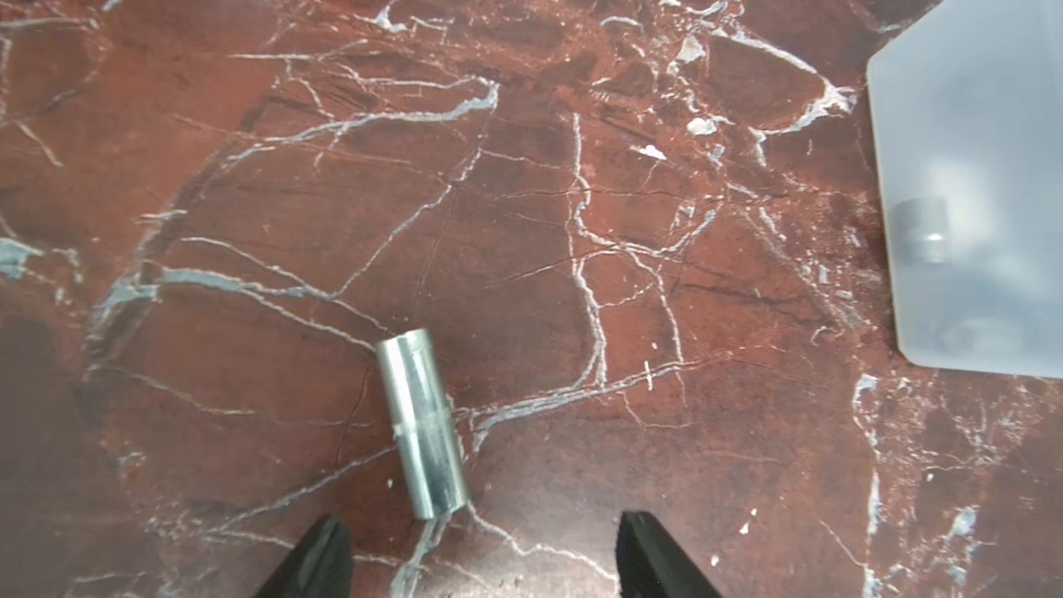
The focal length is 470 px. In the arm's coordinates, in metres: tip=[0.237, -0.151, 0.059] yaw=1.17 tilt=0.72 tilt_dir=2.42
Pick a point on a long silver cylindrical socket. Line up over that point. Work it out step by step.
Long silver cylindrical socket: at (417, 401)
Spot straight below the gripper: (448, 490)
Gap right in the image: about -0.009 m
Gap up in the image: about 0.022 m
Image right, in the arm's axes = (cos(yaw), sin(yaw)) = (cos(1.17), sin(1.17)) = (0.390, 0.921)
Image up, in the arm's axes = (-sin(yaw), cos(yaw)) = (-0.921, 0.390)
Move = gap right * image right + gap up * image up = -0.009 * (0.390, 0.921) + 0.022 * (-0.921, 0.390) = (-0.024, 0.000) m
New position = tip + move = (0.237, -0.151) + (-0.024, 0.000) = (0.213, -0.151) m
Distance to move = sqrt((-0.024)^2 + 0.000^2) = 0.024 m
Lined up before the move (within 0.02 m)? 0.024 >= 0.02, so no
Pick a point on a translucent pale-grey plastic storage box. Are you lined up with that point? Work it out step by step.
Translucent pale-grey plastic storage box: at (1009, 88)
Spot straight below the gripper: (448, 490)
Gap right in the image: about 0.185 m
Gap up in the image: about 0.119 m
Image right, in the arm's axes = (cos(yaw), sin(yaw)) = (cos(1.17), sin(1.17)) = (0.390, 0.921)
Image up, in the arm's axes = (-sin(yaw), cos(yaw)) = (-0.921, 0.390)
Move = gap right * image right + gap up * image up = 0.185 * (0.390, 0.921) + 0.119 * (-0.921, 0.390) = (-0.037, 0.217) m
New position = tip + move = (0.237, -0.151) + (-0.037, 0.217) = (0.200, 0.066) m
Distance to move = sqrt((-0.037)^2 + 0.217^2) = 0.220 m
Lined up (within 0.02 m)? 0.220 >= 0.02, so no
